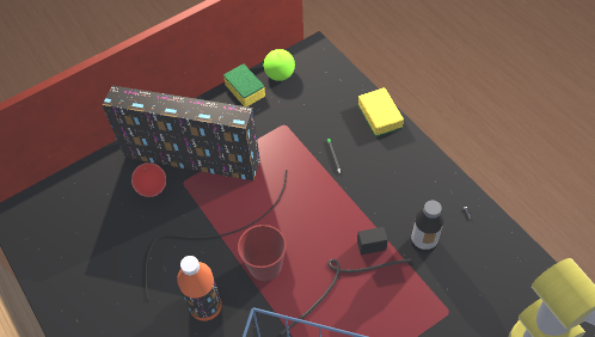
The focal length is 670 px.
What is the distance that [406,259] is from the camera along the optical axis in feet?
4.181

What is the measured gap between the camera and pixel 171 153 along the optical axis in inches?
54.43

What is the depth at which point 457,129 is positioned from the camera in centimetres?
261.9

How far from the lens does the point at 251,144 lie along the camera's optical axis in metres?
1.320

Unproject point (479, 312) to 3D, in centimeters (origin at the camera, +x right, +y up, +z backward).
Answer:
(33.1, -26.2, -121.7)

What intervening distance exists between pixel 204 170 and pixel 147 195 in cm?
13.3

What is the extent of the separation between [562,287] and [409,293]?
35.0 centimetres

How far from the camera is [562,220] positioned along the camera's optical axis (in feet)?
7.797

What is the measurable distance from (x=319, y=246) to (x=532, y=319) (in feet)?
1.355

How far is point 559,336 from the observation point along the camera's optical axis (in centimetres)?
105.0

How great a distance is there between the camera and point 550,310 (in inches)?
38.05

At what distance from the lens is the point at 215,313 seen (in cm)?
121.8

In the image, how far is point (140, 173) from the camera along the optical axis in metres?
1.339

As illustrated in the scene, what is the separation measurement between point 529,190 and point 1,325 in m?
1.893

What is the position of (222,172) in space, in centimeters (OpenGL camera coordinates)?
(-15.7, -0.9, -139.7)

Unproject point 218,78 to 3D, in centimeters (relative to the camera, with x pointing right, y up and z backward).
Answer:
(-19.9, 22.5, -166.9)
